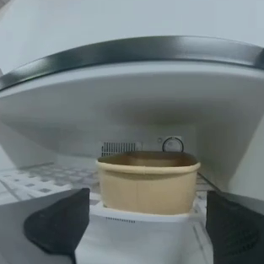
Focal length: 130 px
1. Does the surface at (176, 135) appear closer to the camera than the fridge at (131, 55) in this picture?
No
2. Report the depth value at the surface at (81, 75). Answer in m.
0.093 metres
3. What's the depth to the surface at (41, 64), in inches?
3.9 inches
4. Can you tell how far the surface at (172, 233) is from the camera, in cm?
23.6 centimetres
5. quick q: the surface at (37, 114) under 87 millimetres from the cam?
No
